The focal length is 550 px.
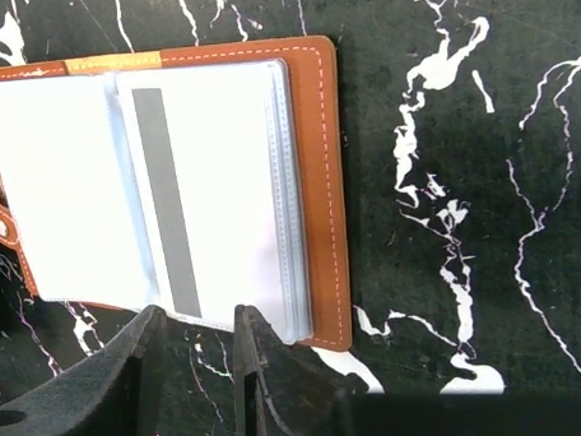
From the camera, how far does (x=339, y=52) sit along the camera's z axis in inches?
6.17

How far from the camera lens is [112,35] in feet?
0.61

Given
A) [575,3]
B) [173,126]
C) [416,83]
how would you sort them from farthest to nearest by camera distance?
[173,126]
[416,83]
[575,3]

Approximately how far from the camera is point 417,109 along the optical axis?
0.15 metres

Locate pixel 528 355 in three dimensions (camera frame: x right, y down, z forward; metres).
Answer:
(0.069, 0.040, 0.168)

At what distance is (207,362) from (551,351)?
131mm

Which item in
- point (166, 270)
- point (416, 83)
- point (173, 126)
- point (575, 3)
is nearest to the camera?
point (575, 3)

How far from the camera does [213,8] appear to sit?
6.58 inches

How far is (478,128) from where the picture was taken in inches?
5.89

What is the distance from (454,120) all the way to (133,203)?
4.41 inches

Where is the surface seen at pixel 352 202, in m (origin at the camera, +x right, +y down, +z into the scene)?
(0.018, -0.005, 0.173)

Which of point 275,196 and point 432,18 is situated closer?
point 432,18

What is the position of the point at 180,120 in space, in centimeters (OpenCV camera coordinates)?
(-3.5, -3.1, 17.4)

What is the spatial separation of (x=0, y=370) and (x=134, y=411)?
0.27 m

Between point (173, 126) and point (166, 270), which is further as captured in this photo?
point (166, 270)

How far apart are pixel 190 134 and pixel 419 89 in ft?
0.23

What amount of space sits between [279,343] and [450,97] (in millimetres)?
81

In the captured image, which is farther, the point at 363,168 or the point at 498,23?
the point at 363,168

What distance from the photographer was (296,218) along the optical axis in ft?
0.57

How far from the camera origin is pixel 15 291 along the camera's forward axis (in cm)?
27.8

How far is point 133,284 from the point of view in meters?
0.21

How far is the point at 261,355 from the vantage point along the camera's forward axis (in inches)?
4.03
